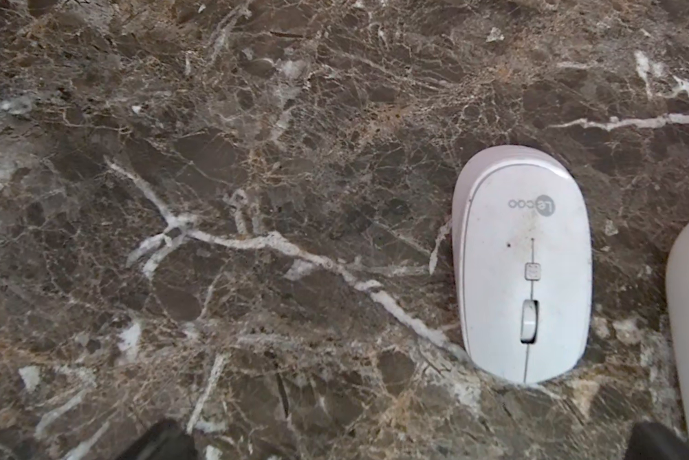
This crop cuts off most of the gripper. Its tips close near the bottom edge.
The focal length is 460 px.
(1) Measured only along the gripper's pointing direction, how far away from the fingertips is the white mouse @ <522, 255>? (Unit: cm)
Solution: About 9.4 centimeters
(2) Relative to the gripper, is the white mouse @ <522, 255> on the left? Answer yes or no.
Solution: No
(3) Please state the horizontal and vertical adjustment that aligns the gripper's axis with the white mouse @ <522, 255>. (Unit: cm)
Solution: Right 4.6 centimeters and down 2.2 centimeters
